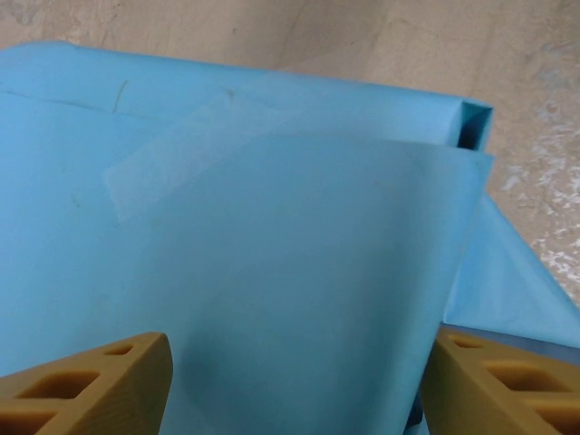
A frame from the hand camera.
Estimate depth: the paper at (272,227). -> 9.0 centimeters
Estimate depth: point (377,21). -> 16.2 centimeters
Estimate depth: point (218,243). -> 9.7 centimeters
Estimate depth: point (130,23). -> 22.8 centimeters
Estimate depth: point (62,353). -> 11.8 centimeters
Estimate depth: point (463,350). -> 7.6 centimeters
